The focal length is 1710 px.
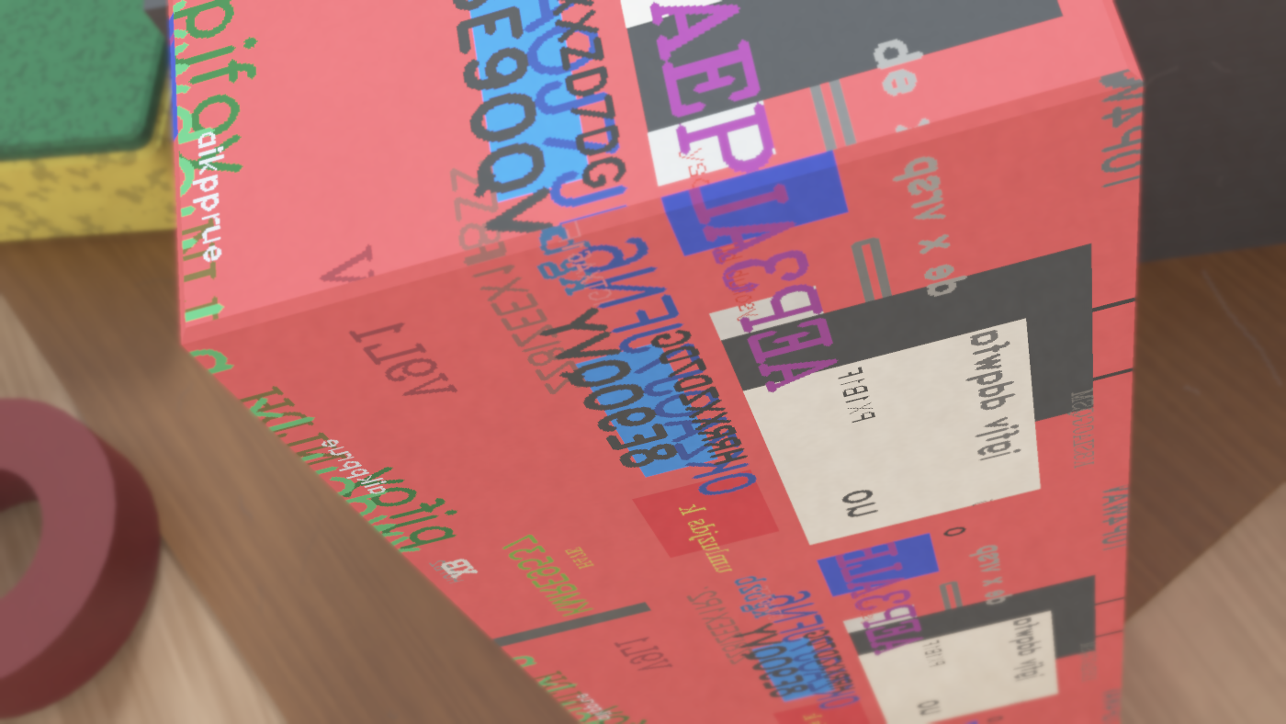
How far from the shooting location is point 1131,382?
15.6 cm

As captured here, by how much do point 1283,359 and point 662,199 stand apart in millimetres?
230

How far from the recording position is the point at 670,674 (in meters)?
0.207

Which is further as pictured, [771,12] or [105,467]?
[105,467]

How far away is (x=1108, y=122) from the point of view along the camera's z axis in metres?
0.118

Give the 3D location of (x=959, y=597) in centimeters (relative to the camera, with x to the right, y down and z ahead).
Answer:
(3.7, 2.8, 20.0)

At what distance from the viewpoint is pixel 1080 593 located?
20.6 centimetres

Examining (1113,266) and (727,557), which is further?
(727,557)

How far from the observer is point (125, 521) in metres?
0.343

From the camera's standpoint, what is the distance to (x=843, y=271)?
5.11 inches

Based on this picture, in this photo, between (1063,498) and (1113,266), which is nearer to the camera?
(1113,266)

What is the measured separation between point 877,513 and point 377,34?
0.073 meters

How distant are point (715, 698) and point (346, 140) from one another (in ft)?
0.373

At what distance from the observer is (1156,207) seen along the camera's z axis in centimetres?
31.3

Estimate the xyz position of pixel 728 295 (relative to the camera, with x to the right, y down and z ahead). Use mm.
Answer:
(7, -5, 130)

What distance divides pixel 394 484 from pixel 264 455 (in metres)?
0.218

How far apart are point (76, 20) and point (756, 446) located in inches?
10.66

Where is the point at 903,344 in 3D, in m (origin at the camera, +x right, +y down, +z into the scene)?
(0.022, -0.001, 0.142)

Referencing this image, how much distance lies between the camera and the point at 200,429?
1.201ft

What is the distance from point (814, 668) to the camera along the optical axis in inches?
8.44

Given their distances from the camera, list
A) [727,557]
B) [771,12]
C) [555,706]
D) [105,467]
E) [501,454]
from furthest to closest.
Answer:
[105,467] > [555,706] > [727,557] > [501,454] > [771,12]

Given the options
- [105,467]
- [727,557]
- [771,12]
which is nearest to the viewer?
[771,12]
